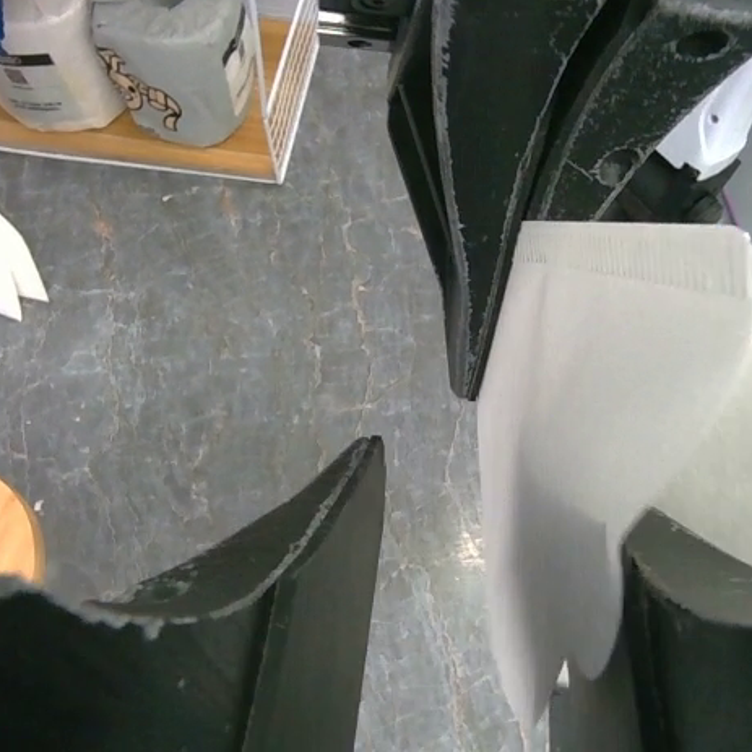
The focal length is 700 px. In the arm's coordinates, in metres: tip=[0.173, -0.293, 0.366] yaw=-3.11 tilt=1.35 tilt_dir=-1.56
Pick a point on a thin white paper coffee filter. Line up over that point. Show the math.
Thin white paper coffee filter: at (627, 379)
Going straight down, the gripper lands at: (430, 636)
Offset right in the image ≈ 0.022 m
Offset up in the image ≈ -0.004 m
Image right, in the arm's axes = (cos(yaw), sin(yaw)) = (cos(-3.11), sin(-3.11)) = (-1.000, -0.032)
Image up, in the arm's axes = (-sin(yaw), cos(yaw)) = (0.032, -1.000)
Move = offset right · image right + offset up · image up = 0.022 · (-1.000, -0.032) + (-0.004) · (0.032, -1.000) = (-0.022, 0.003) m
Goal = tip + move = (0.173, -0.293) + (-0.022, 0.003) = (0.151, -0.290) m
Distance to move = √((-0.022)² + 0.003²) = 0.022 m
Lined up already (within 0.02 m)? 0.022 ≥ 0.02, so no
